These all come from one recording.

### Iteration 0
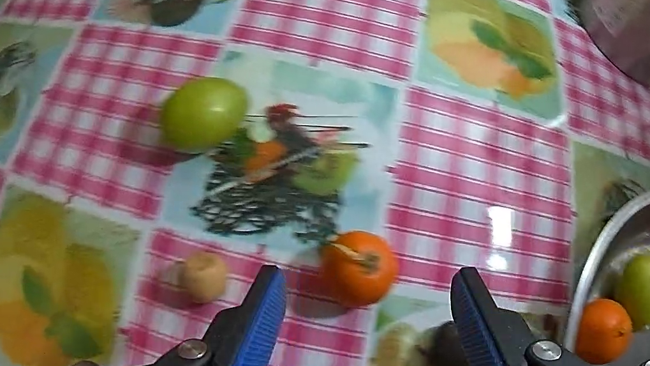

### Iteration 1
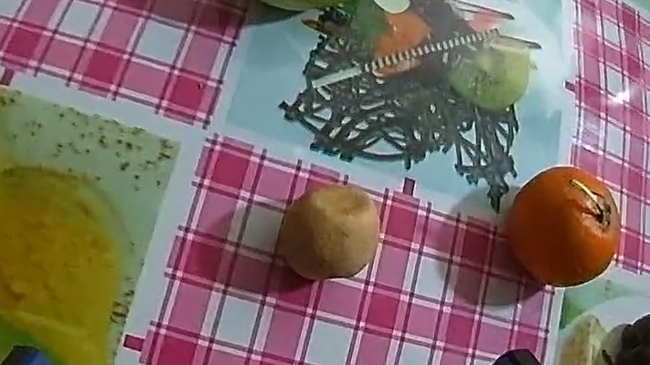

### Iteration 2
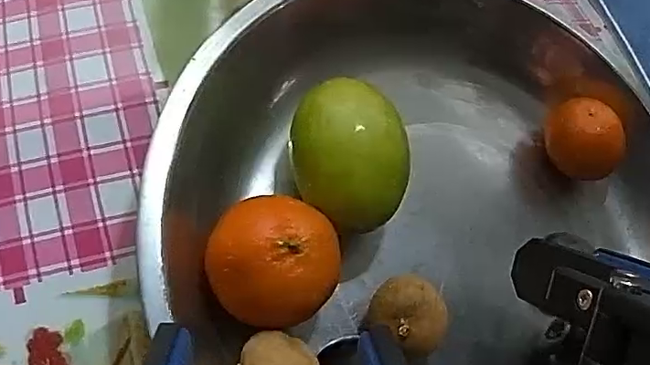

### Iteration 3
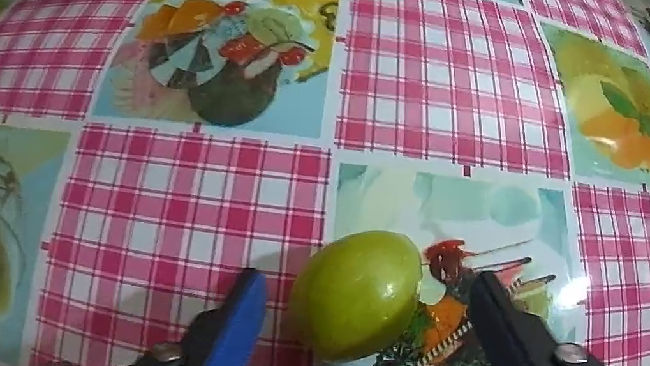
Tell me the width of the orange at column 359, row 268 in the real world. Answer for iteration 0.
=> 3.6 cm.
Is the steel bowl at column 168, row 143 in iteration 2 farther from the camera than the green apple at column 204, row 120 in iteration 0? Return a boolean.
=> False
